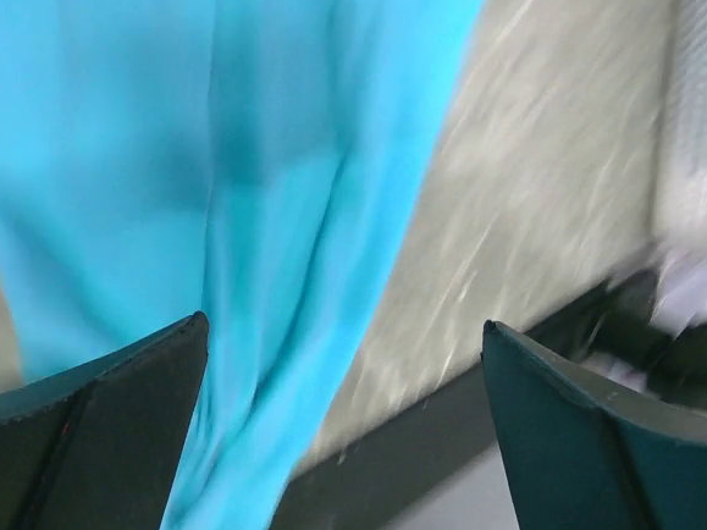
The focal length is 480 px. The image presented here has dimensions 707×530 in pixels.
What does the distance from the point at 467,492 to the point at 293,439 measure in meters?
0.236

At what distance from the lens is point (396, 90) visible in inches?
10.79

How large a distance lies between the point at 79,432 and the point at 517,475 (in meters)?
0.095

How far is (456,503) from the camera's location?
0.459m

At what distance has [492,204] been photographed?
13.74 inches

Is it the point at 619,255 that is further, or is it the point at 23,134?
the point at 619,255

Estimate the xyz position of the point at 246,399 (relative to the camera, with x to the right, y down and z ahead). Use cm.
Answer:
(-6.5, 8.2, 28.9)

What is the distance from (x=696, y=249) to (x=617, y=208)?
0.079 metres

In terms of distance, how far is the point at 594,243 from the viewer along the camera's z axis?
43.9 centimetres

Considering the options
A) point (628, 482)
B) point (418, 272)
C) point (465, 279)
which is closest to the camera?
point (628, 482)

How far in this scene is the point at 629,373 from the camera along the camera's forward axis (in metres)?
0.427

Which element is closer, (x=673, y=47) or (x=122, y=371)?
(x=122, y=371)

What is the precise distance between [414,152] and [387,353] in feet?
0.464

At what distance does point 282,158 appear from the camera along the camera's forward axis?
250mm

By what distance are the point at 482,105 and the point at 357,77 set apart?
99 mm

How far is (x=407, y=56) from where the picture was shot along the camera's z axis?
270 millimetres

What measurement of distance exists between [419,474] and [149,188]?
32.4cm

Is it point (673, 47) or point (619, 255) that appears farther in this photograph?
point (619, 255)

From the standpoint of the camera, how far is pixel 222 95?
0.225m

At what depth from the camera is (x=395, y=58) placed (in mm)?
266

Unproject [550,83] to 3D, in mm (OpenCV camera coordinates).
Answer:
(141, -130, 339)

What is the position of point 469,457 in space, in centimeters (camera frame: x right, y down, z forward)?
(10.9, 18.1, 44.4)

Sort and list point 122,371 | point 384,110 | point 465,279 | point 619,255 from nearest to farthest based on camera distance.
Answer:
point 122,371 < point 384,110 < point 465,279 < point 619,255
